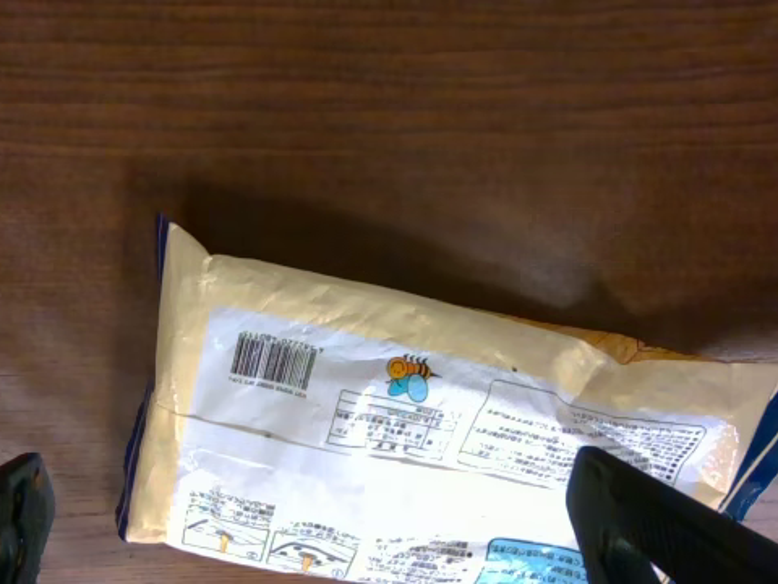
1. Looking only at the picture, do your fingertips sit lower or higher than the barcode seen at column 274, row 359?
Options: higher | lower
lower
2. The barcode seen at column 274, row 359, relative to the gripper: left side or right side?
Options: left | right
left
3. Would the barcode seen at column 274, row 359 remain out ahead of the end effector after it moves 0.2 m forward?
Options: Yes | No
No
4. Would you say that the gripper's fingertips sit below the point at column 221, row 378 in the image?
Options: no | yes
yes
